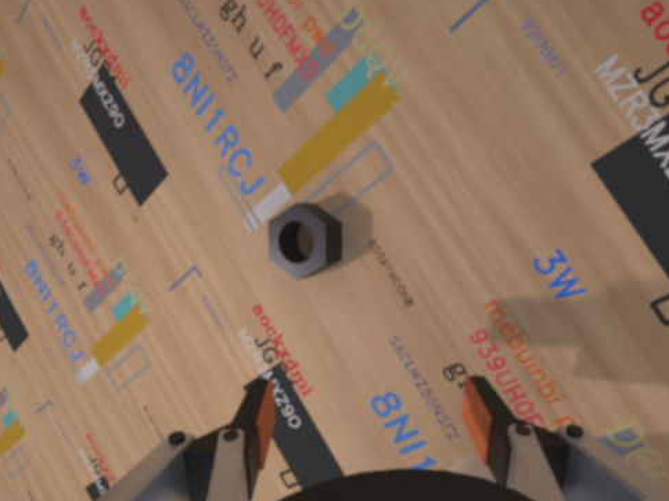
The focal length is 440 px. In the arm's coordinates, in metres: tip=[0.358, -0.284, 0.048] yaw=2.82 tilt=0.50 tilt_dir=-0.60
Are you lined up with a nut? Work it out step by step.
Nut: pixel (290, 247)
Going straight down, the gripper lands at: (414, 354)
Error right in the image ≈ -0.064 m
Error up in the image ≈ 0.049 m
Image right, in the arm's axes = (cos(yaw), sin(yaw)) = (cos(2.82), sin(2.82)) = (-0.949, 0.316)
Image up, in the arm's axes = (-sin(yaw), cos(yaw)) = (-0.316, -0.949)
Move = error right * image right + error up * image up = -0.064 * (-0.949, 0.316) + 0.049 * (-0.316, -0.949) = (0.045, -0.067) m
Target = tip + move = (0.358, -0.284) + (0.045, -0.067) = (0.403, -0.351) m
Length of the move = sqrt(0.045^2 + (-0.067)^2) = 0.081 m
Lined up (within 0.02 m)? 0.081 >= 0.02, so no
